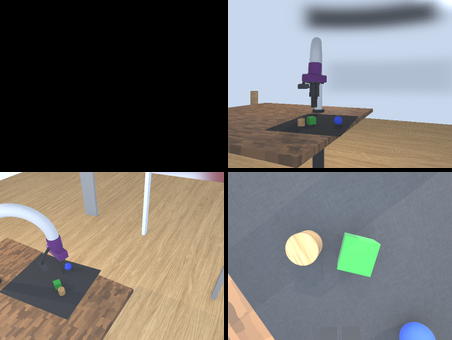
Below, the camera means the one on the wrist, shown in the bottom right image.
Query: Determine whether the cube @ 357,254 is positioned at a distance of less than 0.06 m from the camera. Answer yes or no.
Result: No.
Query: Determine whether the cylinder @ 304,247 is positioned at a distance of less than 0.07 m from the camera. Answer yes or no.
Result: No.
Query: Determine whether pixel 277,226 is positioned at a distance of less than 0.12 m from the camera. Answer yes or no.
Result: No.
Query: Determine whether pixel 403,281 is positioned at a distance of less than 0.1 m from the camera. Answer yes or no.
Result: No.
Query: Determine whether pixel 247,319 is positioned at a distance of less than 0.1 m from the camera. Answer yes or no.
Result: No.
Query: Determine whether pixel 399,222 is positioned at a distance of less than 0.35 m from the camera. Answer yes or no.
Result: Yes.
